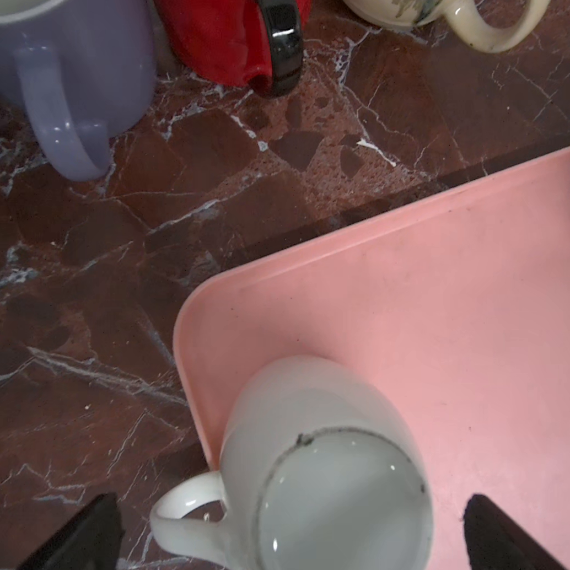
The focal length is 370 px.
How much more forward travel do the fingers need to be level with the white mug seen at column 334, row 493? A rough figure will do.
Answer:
~8 mm
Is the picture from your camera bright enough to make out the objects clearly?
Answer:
Yes, the light is soft and a little dim, but the objects are clear.
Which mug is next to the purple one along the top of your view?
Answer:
The red mug with the black handle is next to the purple one.
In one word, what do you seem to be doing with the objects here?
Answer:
Arranging
